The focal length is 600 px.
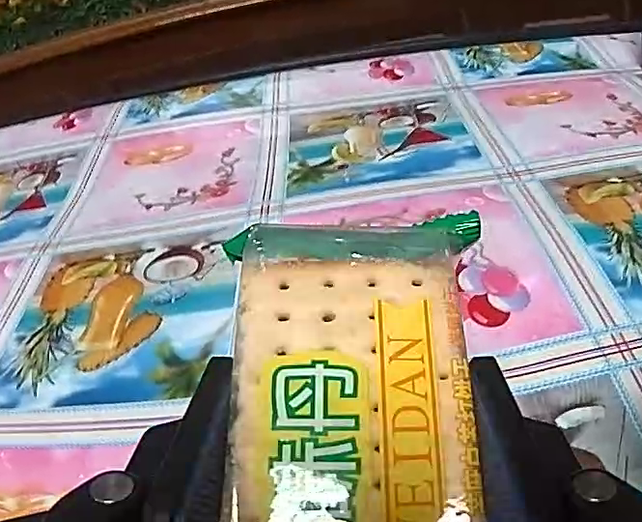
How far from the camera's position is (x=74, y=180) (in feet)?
1.394

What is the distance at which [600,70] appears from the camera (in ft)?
1.478

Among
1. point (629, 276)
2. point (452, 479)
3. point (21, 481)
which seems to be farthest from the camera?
point (629, 276)

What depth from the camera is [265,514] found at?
0.317 ft

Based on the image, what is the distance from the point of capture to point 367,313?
12.0cm

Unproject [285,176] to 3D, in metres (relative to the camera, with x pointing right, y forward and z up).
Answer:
(-0.023, 0.375, 0.054)

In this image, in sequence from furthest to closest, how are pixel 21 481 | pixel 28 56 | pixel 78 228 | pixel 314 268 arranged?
pixel 28 56 → pixel 78 228 → pixel 21 481 → pixel 314 268

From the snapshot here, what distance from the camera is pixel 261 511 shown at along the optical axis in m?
0.097

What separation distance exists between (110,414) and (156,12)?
3.570ft

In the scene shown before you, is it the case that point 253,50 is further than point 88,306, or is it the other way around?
point 253,50

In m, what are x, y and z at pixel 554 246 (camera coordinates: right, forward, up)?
(0.111, 0.268, 0.006)

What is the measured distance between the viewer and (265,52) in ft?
3.844

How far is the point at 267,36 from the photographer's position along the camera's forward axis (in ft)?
3.768

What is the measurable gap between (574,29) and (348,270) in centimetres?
52.1

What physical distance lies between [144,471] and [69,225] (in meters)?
0.321

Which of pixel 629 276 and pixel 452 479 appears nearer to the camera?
pixel 452 479

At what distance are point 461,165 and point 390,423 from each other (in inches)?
10.63

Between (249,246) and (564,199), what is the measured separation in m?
0.226

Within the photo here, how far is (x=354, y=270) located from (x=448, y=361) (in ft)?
0.092

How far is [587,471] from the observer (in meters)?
0.080

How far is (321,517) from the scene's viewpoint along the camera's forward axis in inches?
3.79

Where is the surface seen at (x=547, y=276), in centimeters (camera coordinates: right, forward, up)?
(10.1, 25.1, -0.8)

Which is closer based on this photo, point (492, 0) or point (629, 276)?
point (629, 276)
